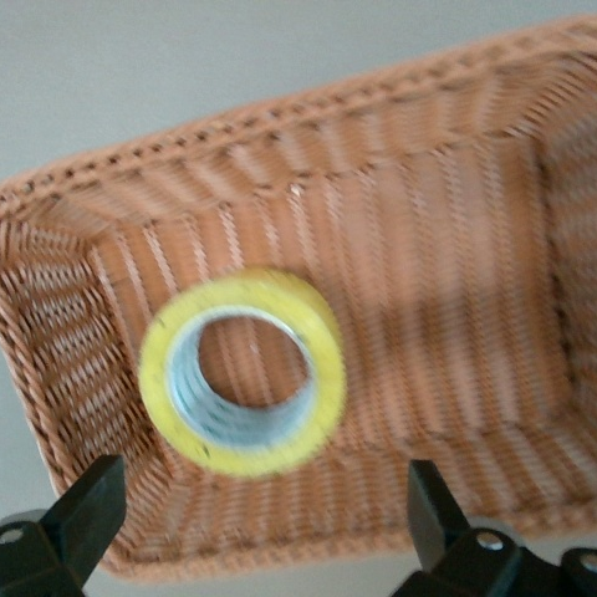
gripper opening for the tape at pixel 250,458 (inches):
4.4
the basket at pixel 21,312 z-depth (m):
0.267
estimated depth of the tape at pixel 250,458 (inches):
10.6
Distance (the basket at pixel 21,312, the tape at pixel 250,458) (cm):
15.1
